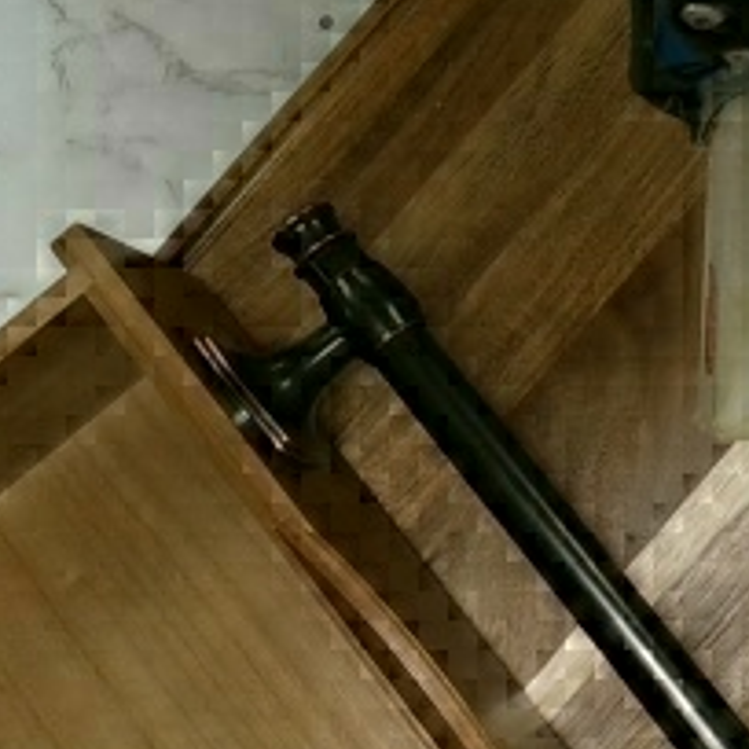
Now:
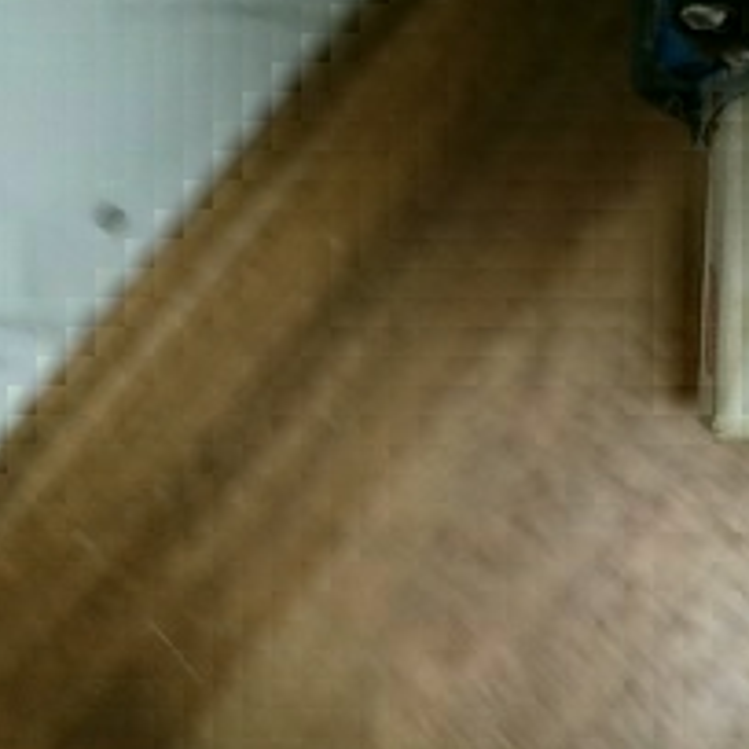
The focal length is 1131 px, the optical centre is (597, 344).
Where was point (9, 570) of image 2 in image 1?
[282, 182]
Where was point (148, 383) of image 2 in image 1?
[351, 93]
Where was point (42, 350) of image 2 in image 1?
[290, 89]
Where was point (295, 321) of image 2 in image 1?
[424, 63]
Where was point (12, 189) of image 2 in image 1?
[275, 9]
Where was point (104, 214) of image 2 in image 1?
[325, 21]
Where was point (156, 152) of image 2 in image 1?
out of view
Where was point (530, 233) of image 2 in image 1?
[540, 19]
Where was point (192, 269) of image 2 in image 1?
[373, 39]
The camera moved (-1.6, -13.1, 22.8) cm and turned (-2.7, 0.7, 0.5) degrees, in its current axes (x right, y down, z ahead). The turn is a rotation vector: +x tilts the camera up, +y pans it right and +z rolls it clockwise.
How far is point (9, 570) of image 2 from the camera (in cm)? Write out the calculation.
Match in image 1: (282, 182)
Lens distortion: small
Corrected for the turn = (282, 182) rotated by (2.7, -0.7, -0.5) degrees = (263, 129)
Disparity in y = 129 − 570 = -441 px
Pixels from centre = 129 − 344 = -215 px
Depth = (focal length × move down − pixels from centre × move ahead) ÷ disparity = (1131 × (-13.1) − (-215) × 22.8) ÷ (-441) = (-14816.1 − (-4902)) ÷ (-441) = -9914.1 ÷ (-441) = 22.5 cm
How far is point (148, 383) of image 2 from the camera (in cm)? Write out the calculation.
Match in image 1: (351, 93)
Lens distortion: small
Corrected for the turn = (351, 93) rotated by (2.7, -0.7, -0.5) degrees = (331, 38)
Disparity in y = 38 − 383 = -345 px
Pixels from centre = 38 − 344 = -306 px
Depth = (focal length × move down − pixels from centre × move ahead) ÷ disparity = (1131 × (-13.1) − (-306) × 22.8) ÷ (-345) = (-14816.1 − (-6976.8)) ÷ (-345) = -7839.3 ÷ (-345) = 22.7 cm
